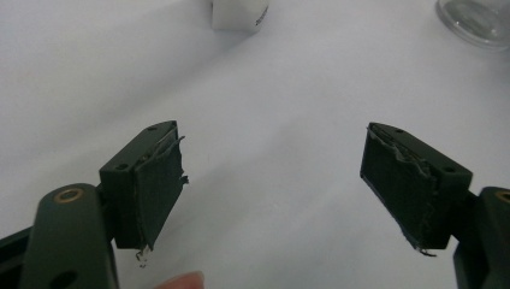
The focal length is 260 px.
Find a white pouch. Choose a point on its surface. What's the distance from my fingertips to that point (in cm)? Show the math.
Where the fingertips would meet: at (266, 133), depth ≈ 10.8 cm
White pouch: at (238, 15), depth ≈ 17.2 cm
Forward = object depth - fingertip depth = 17.2 - 10.8 = 6.4 cm
Right of the fingertips ≈ -1.5 cm
Down from the fingertips ≈ -8.1 cm
Distance = √(forward² + right² + down²) = √(6.4² + (-1.5)² + (-8.1)²) = 10.4 cm
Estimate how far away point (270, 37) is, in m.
0.189
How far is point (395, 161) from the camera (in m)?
0.084
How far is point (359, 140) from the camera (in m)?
0.163
